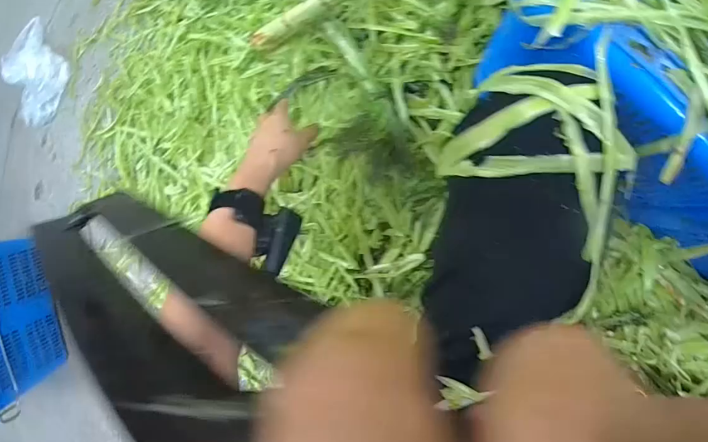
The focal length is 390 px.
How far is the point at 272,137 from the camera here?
40.8cm

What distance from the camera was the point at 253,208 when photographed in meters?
0.350

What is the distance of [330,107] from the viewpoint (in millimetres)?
648

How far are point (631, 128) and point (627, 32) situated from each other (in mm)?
89

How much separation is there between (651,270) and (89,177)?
1.190m

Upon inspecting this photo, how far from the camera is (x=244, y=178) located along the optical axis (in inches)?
14.32

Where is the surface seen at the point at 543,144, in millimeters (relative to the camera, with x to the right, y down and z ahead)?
(119, -53, 224)

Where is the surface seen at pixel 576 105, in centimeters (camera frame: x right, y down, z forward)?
(13.7, -8.0, 21.1)

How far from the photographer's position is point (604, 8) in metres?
0.224

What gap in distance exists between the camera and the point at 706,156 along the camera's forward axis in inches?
8.90

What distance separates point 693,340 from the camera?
37.2 cm

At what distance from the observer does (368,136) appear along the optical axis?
23.74 inches

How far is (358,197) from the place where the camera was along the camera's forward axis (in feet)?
1.950

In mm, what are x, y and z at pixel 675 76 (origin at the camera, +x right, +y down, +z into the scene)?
(250, -134, 220)
